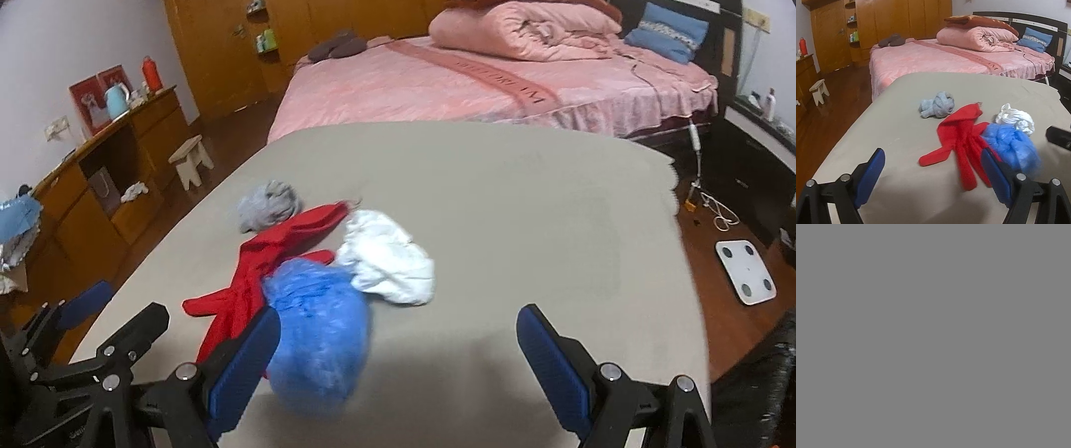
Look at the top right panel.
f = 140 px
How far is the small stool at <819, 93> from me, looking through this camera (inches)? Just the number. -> 51.3
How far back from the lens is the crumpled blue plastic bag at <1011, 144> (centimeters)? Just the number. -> 15.8
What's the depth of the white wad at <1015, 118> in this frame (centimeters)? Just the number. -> 19.5
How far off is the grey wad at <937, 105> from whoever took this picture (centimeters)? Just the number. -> 24.9
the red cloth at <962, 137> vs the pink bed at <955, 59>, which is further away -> pink bed
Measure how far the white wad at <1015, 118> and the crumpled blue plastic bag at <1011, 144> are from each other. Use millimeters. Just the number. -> 58
